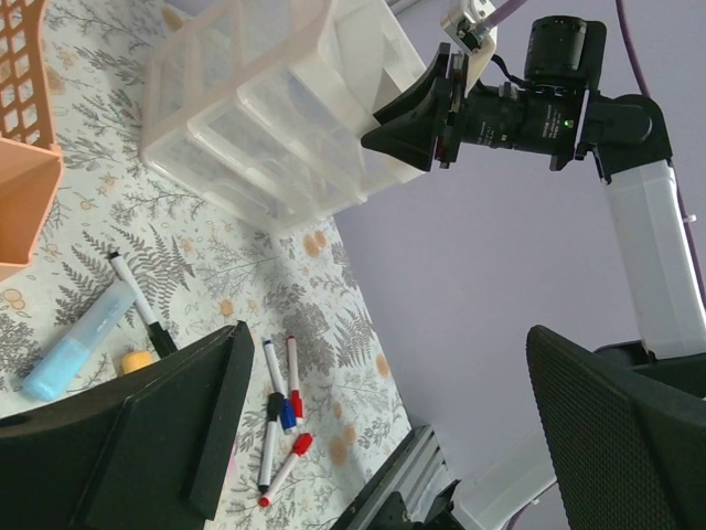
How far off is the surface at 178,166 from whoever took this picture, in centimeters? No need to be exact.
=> About 53 cm
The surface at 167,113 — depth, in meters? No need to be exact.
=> About 0.51 m
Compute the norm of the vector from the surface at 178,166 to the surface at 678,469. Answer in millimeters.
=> About 534 mm
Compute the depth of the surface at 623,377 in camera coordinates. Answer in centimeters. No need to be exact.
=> About 9 cm
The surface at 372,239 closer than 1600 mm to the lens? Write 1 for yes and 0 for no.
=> 1
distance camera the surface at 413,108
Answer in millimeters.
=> About 473 mm
